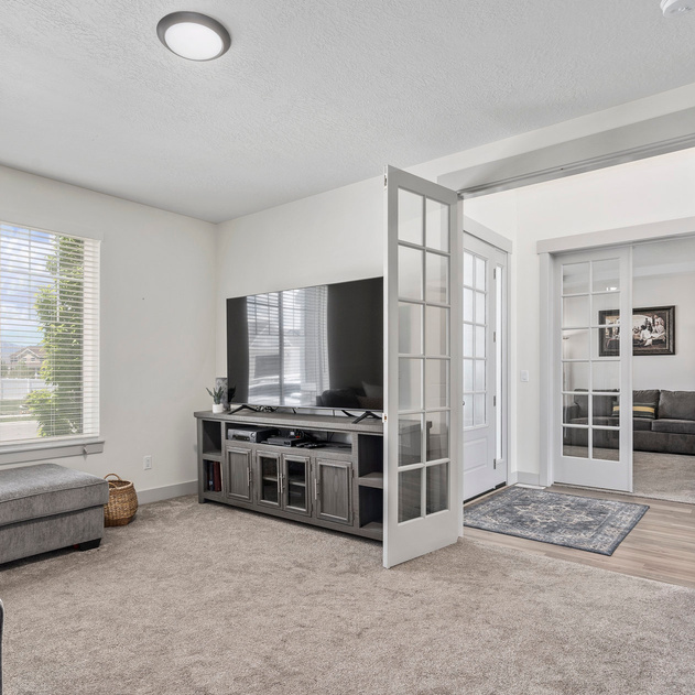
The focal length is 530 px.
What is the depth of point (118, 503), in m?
3.777
